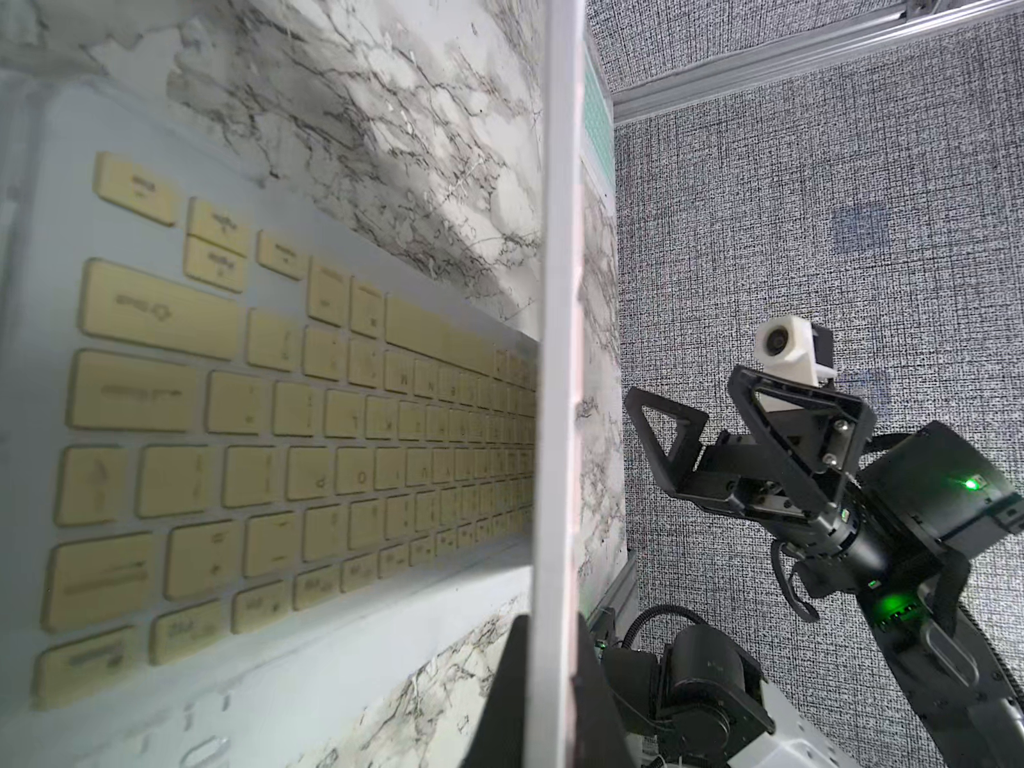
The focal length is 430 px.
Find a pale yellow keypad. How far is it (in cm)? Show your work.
Position in the image: (281, 425)
Opposite edges: (297, 435), (300, 383)
Apparent size = sqrt((300 - 297)^2 + (435 - 383)^2) = 52 px
Real size ≈ 1.4 cm
Distance = focal length * real size / apparent size = 430 * 1.4 / 52 = 11.6 cm
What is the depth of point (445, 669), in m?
0.210
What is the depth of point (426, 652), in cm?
18.3
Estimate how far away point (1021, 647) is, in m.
0.527
